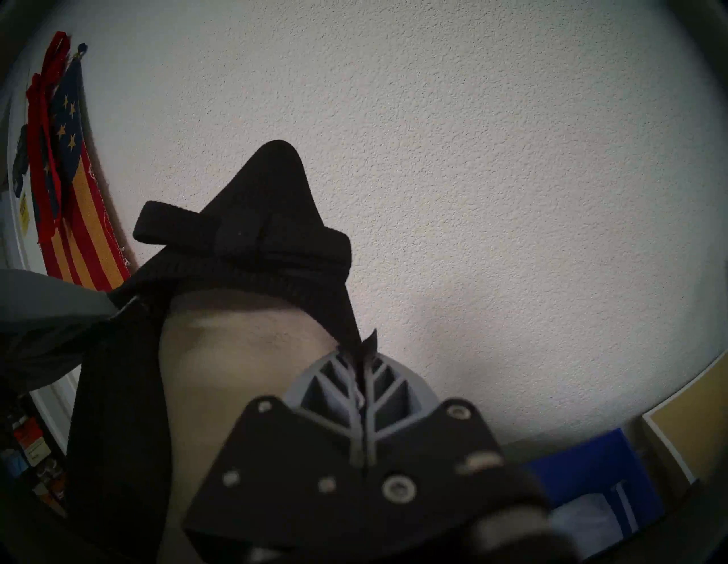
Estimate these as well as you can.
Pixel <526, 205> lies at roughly 23.0 centimeters from the camera.
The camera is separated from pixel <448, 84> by 22.4 centimeters.
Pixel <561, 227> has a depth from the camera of 22.5 centimeters.
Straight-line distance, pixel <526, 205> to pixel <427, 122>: 11.5 centimeters.
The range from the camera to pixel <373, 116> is 24.8 centimeters.
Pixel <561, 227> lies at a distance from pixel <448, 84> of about 16.0 centimeters.
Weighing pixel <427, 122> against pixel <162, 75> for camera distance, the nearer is pixel <427, 122>.
